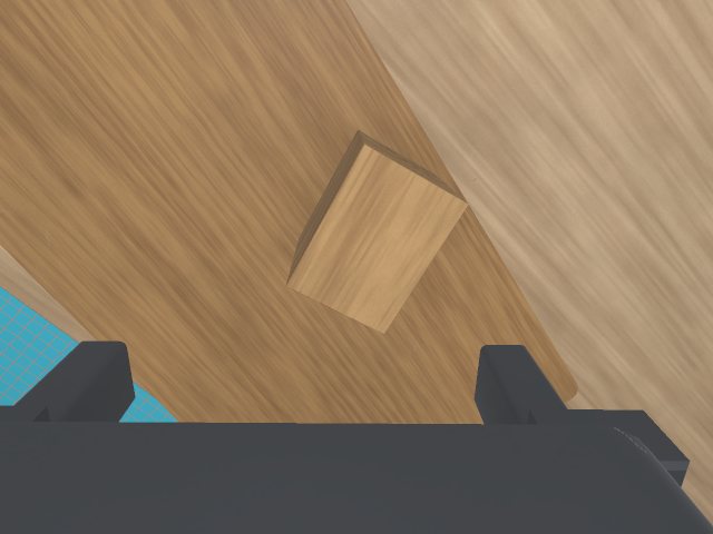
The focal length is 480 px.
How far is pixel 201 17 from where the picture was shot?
0.730ft

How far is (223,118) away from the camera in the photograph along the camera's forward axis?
238 millimetres

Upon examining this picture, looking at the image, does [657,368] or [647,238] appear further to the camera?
[657,368]

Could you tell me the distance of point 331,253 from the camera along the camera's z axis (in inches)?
7.60

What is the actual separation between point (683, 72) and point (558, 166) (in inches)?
2.86

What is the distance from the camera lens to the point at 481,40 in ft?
0.756

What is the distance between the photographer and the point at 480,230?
0.264m

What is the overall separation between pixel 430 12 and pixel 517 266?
5.54 inches

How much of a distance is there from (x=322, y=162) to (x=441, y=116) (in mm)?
65

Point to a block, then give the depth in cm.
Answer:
(373, 234), 19.1 cm

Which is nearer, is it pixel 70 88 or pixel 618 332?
pixel 70 88

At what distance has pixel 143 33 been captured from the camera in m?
0.224

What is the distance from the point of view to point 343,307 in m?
0.202

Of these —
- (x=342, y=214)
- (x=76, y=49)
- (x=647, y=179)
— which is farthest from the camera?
(x=647, y=179)

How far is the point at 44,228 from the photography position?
0.255 m

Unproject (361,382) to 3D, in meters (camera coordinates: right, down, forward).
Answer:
(0.003, 0.071, 0.295)

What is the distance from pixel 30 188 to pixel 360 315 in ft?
0.612

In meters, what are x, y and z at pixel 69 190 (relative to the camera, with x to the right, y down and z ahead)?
(-0.149, -0.040, 0.248)
